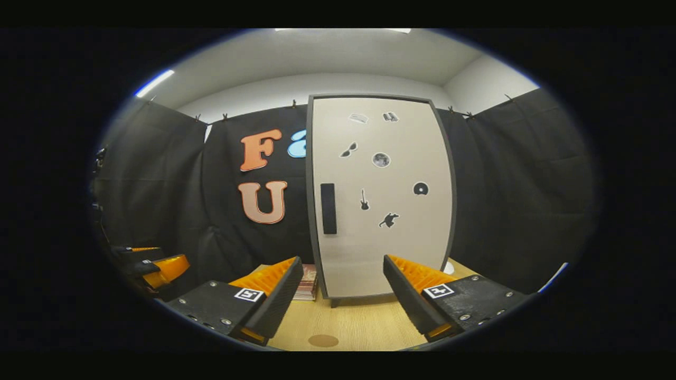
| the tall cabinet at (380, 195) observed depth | 435mm. |
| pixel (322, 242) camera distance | 433mm. |
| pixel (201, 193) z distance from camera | 750mm. |
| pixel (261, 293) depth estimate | 72mm. |
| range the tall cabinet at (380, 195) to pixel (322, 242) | 208mm. |
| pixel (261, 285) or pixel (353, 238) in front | Pixel (261, 285). |
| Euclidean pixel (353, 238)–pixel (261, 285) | 362mm. |
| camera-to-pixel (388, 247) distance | 432mm. |
